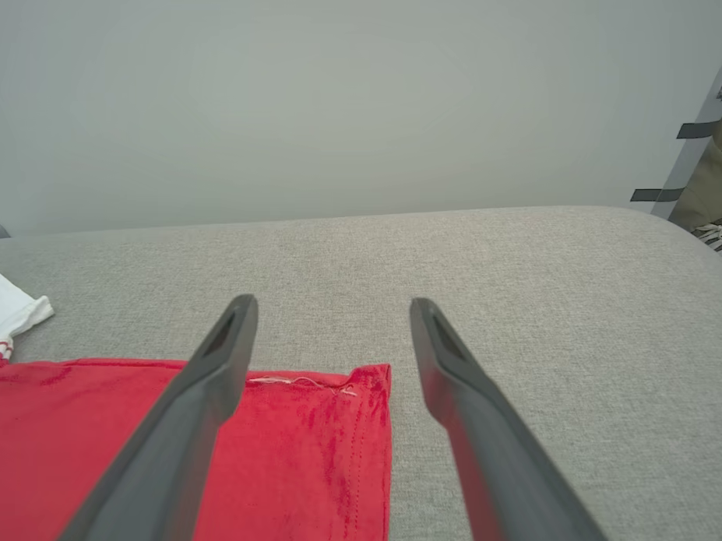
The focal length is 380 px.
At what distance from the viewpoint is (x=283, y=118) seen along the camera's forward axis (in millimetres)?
525

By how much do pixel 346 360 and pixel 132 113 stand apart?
0.52 meters

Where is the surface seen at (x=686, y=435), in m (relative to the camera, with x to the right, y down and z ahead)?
(0.180, 0.091, 0.223)

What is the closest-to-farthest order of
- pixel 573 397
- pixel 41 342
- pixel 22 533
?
pixel 22 533, pixel 573 397, pixel 41 342

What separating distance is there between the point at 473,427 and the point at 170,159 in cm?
62.9

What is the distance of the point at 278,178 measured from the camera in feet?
1.93

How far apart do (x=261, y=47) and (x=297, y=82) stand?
0.06 m

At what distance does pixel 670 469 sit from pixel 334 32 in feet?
1.64

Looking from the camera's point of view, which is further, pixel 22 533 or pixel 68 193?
pixel 68 193

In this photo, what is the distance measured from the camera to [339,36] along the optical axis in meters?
0.46

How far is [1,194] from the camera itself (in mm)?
634

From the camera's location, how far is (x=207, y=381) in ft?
0.24

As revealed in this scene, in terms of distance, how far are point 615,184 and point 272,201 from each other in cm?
50.4

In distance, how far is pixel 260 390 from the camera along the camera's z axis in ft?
0.77

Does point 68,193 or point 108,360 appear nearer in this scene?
point 108,360

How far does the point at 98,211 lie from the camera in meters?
0.65

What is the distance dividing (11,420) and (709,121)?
2.550 feet

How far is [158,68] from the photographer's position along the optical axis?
485 mm

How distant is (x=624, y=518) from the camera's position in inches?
7.50

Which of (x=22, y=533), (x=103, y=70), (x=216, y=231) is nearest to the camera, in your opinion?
(x=22, y=533)

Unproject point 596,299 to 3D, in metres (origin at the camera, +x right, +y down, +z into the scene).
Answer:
(0.177, 0.022, 0.307)

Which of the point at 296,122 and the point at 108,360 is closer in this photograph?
the point at 108,360

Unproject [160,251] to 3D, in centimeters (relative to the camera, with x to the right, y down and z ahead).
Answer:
(-20.3, -2.0, 36.7)
